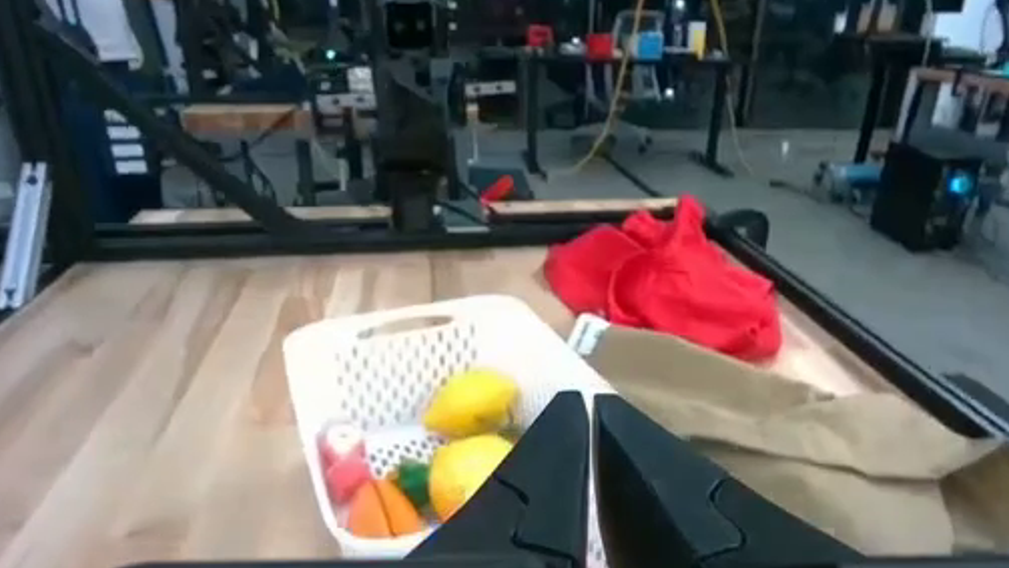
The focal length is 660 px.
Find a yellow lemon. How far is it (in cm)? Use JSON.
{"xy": [472, 400], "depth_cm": 40.6}
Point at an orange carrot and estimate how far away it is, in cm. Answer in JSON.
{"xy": [390, 500], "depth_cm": 32.8}
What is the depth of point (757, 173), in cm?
475.5
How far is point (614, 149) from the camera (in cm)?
482.8
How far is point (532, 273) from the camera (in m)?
0.699
